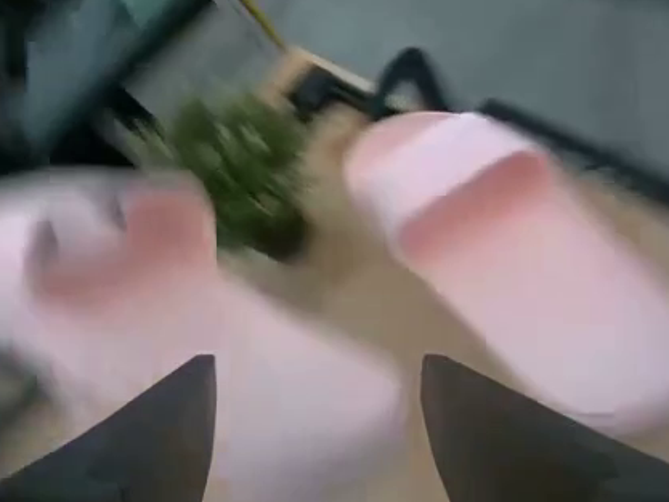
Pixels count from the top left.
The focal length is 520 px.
Q: From the camera's view, is the claim 'the potted plant at [235, 175] is not right of the slide at [90, 294]' mistaken?
A: yes
Q: To pan the camera from the slide at [90, 294] toward the potted plant at [235, 175], which way should it turn, left or right?
A: right
Q: To make the slide at [90, 294] as far from the camera as the potted plant at [235, 175], which way would the slide at [90, 294] need to move, away from the camera or toward the camera?
A: away from the camera
Q: If detections are sorted by top-left-origin y in descending order, which comes first, the slide at [90, 294] or the potted plant at [235, 175]?
A: the slide
